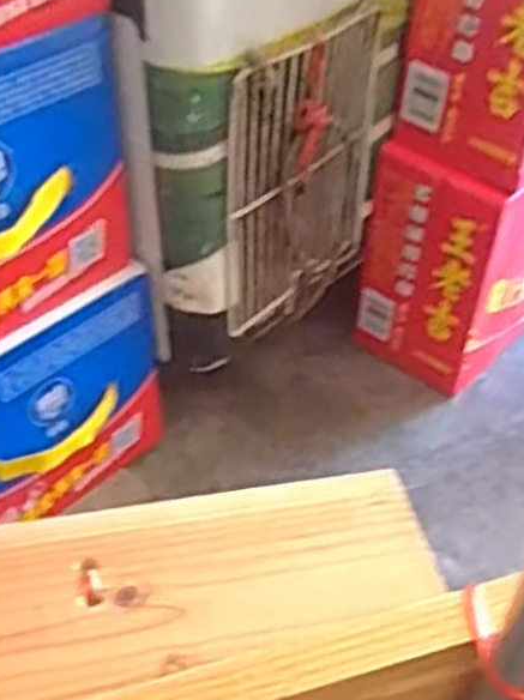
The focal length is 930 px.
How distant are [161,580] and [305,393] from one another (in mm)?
438

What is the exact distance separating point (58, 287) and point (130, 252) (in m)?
0.062

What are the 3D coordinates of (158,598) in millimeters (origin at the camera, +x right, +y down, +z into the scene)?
(-50, 120, 437)

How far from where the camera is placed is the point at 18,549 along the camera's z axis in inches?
18.06

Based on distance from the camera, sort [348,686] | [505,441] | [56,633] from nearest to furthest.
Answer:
[348,686] → [56,633] → [505,441]

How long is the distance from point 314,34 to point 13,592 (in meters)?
0.416

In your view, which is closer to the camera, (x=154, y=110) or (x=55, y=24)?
(x=55, y=24)

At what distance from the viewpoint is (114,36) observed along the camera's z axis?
1.908 feet

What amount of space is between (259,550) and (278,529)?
1.7 cm

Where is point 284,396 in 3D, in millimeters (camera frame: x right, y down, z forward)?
(21, 44, 860)

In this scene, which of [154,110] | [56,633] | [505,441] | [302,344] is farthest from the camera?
[302,344]

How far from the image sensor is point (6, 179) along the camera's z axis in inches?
22.16

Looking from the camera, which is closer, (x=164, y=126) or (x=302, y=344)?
(x=164, y=126)

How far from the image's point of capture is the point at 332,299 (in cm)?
96.6

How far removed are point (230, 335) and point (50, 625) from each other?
1.110 feet

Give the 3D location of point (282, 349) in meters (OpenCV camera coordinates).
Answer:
(0.020, 0.001, 0.911)

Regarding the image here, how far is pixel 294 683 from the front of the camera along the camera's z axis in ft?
0.821

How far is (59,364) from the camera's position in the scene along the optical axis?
649 mm

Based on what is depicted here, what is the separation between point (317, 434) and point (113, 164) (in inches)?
12.45

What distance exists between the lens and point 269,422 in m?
0.832

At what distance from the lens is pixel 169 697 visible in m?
0.250

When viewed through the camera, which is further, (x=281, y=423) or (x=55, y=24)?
(x=281, y=423)

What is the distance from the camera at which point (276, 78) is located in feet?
2.072
